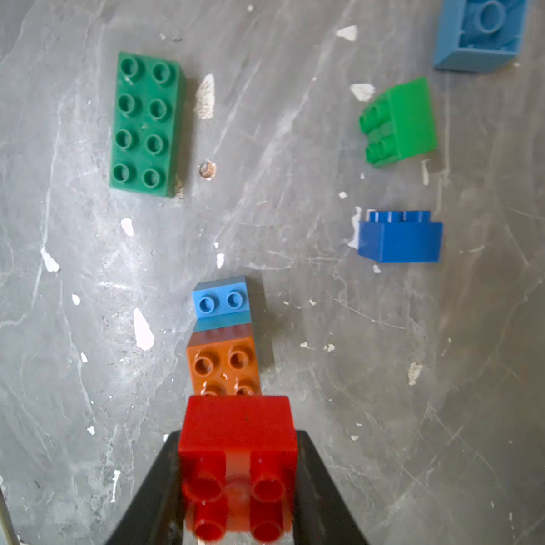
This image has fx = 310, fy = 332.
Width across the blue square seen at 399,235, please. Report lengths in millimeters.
About 26 mm across.

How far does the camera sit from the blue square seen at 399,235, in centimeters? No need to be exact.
Around 16 cm.

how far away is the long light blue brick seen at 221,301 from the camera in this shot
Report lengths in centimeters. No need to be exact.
Estimated at 18 cm.

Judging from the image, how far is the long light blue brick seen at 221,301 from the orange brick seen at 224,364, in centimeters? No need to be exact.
Approximately 4 cm.

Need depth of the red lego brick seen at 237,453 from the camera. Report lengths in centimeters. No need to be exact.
Roughly 8 cm.

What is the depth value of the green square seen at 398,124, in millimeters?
151 mm from the camera.

